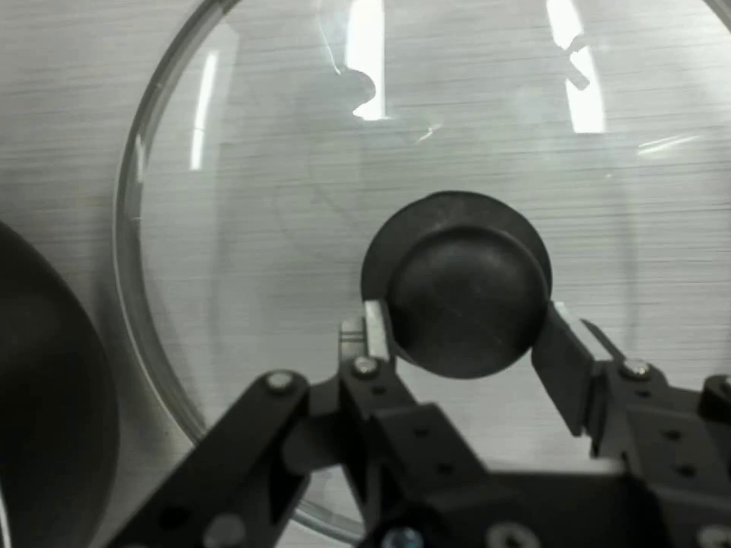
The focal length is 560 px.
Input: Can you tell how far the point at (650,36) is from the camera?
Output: 24.2 cm
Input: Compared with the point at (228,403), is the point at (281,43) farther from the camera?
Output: No
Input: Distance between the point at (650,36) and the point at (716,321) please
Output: 13.4 cm
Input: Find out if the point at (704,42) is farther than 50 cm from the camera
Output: No
